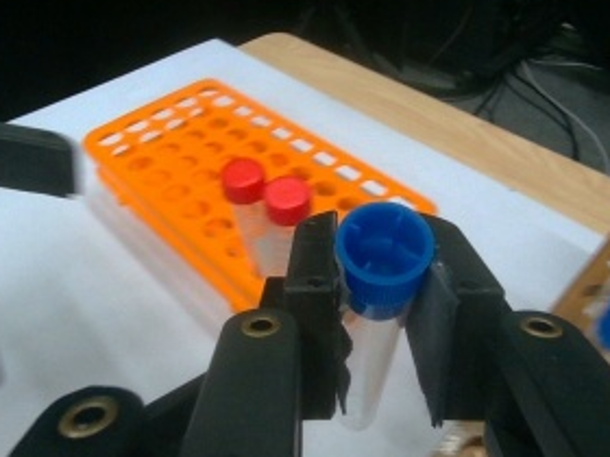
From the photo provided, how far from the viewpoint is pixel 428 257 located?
0.08 metres

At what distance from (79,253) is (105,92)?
0.753ft

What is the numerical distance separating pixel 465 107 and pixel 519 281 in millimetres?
1409

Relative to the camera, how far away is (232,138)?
0.36m

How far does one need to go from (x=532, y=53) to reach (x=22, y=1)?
169.4 centimetres

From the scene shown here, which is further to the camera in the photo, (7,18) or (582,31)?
(582,31)

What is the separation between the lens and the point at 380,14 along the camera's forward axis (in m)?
1.47

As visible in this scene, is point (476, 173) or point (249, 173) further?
point (476, 173)

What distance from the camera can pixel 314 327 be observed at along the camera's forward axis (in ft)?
0.25

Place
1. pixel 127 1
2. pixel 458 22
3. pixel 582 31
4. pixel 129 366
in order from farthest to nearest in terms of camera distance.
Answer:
pixel 582 31
pixel 458 22
pixel 127 1
pixel 129 366

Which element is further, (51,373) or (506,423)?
(51,373)

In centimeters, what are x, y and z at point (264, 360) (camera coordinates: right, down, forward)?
(-0.5, 1.7, 6.1)

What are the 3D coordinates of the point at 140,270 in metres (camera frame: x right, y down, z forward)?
(-0.112, 0.029, 0.328)

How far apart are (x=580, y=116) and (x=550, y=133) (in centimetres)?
16.1

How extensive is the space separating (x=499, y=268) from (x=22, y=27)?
98.2cm

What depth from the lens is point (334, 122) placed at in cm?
44.0

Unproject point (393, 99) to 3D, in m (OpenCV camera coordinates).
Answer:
(0.095, -0.138, 0.501)

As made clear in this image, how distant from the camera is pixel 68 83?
102.8 centimetres

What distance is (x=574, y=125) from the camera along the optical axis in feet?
4.87

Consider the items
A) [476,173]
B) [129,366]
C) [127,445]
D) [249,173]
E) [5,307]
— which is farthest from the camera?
[476,173]

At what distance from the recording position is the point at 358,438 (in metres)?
0.24

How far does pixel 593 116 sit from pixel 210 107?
1549 mm

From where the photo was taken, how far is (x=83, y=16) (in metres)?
1.01
